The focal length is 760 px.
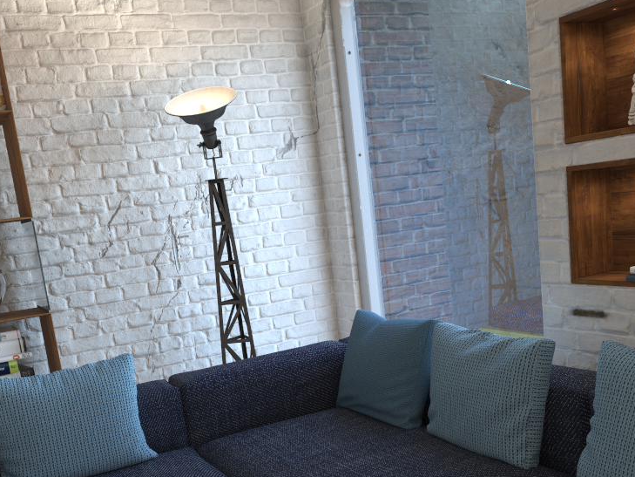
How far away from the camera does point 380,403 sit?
275cm

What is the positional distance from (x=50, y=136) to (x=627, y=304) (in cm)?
263

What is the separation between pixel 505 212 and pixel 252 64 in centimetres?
165

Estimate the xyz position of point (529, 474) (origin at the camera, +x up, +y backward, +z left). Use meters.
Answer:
(-0.68, -2.13, -0.61)

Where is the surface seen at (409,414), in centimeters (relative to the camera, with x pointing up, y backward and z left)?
(-63, -266, -33)

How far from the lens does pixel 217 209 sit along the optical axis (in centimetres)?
399

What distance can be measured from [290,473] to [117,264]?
5.83 ft

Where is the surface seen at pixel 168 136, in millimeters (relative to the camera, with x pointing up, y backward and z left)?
(495, -3883, 740)

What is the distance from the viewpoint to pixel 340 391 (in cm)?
303

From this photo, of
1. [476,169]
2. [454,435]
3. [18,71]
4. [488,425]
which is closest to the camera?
[488,425]

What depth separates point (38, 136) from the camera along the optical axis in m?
3.60

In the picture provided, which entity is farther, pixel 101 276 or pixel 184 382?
pixel 101 276

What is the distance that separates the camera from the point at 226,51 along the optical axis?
4.04m

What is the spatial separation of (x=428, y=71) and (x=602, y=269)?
135 cm

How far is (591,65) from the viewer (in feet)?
8.20

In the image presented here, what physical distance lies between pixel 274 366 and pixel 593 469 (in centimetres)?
147

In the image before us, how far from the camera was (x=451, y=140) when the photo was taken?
3402mm

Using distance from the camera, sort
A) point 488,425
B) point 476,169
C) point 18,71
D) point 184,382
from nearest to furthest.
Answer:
point 488,425, point 184,382, point 476,169, point 18,71

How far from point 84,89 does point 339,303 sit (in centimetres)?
170

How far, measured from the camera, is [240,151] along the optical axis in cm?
406

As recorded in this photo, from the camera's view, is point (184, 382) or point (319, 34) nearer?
point (184, 382)

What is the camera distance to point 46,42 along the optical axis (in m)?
3.63
